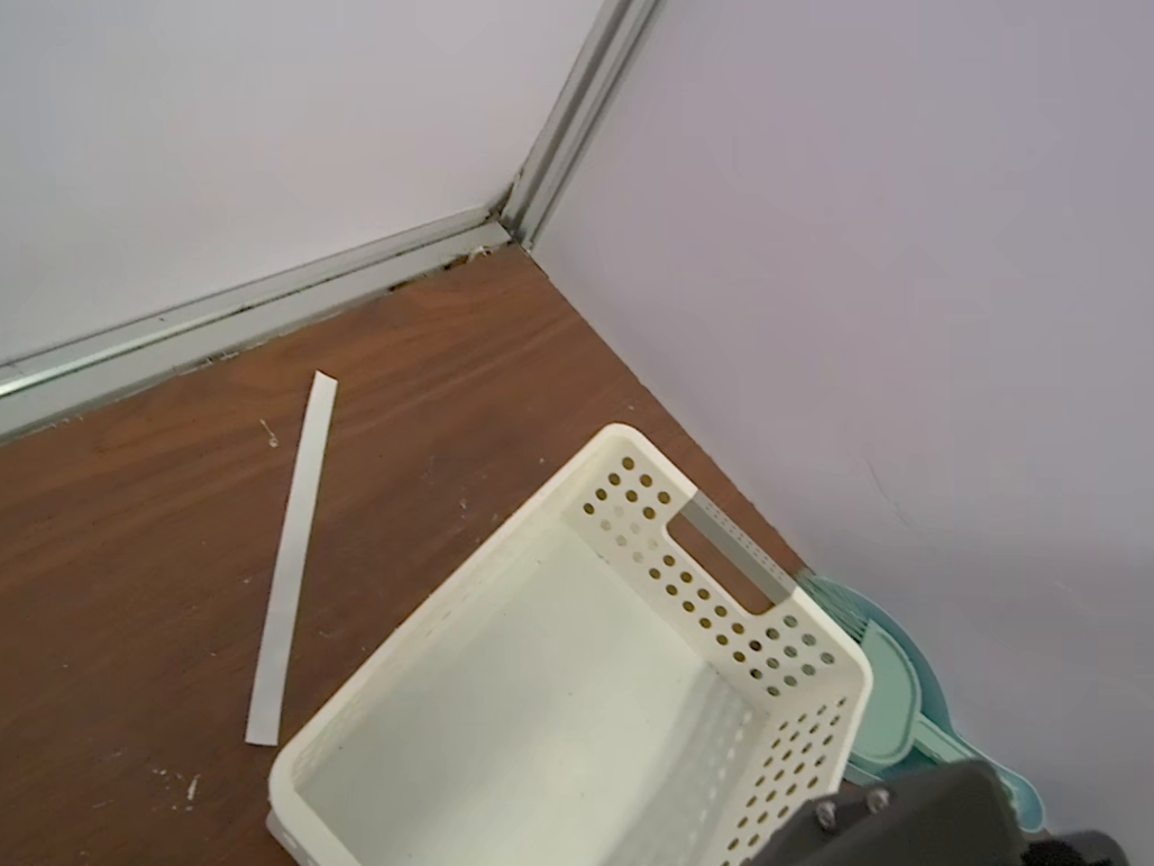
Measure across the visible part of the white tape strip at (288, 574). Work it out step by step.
Actual size ≈ 21.8 cm
Opposite edges: (260, 744), (322, 373)
Size in the image = √((322 - 260)² + (744 - 373)²) = 376 px
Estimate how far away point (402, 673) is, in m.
0.41
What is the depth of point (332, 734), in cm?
34.3
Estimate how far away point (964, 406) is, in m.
0.51
